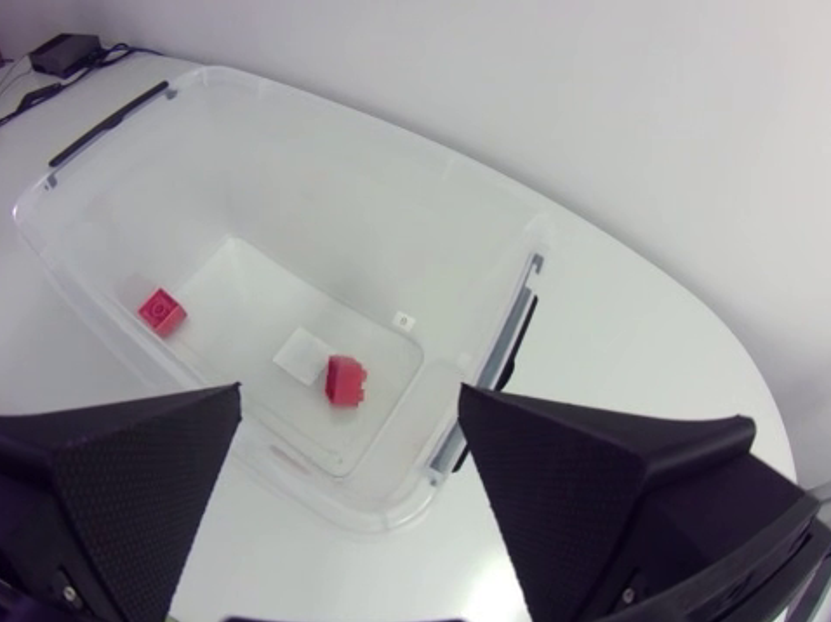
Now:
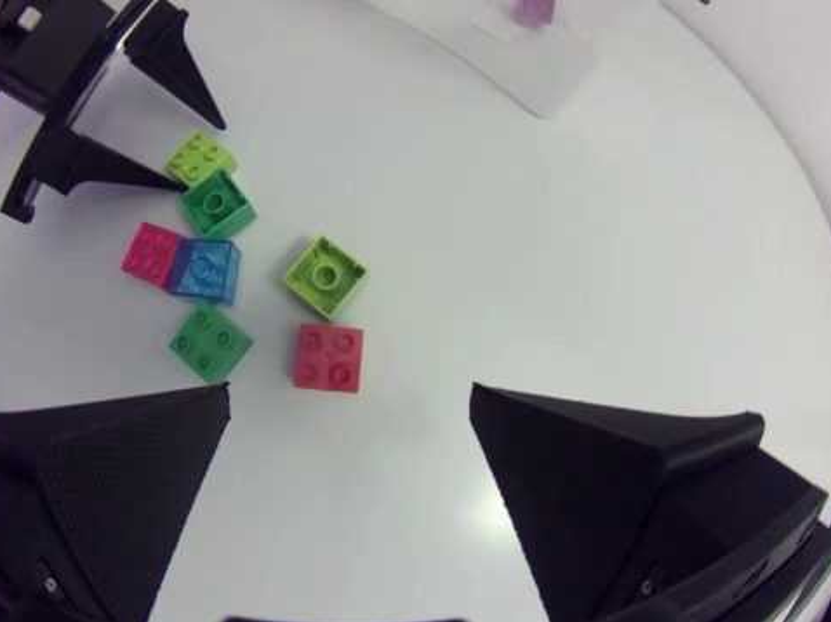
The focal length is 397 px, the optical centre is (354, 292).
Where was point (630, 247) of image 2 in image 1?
[435, 579]
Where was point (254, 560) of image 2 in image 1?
out of view
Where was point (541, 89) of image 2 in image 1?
[344, 440]
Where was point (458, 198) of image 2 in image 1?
[262, 578]
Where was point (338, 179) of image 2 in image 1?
hidden
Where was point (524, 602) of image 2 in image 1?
out of view
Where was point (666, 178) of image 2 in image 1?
hidden
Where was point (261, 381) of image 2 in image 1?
out of view
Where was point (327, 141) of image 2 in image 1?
hidden
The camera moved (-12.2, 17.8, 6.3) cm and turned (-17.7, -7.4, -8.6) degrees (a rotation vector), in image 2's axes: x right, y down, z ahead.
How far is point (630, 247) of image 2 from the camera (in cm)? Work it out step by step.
In image 1: (435, 579)
Lens distortion: too large to triangulate
Estimated depth ~ 22.5 cm
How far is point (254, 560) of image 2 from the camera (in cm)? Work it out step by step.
In image 1: out of view, so can't triangulate
Estimated depth ~ 18.2 cm
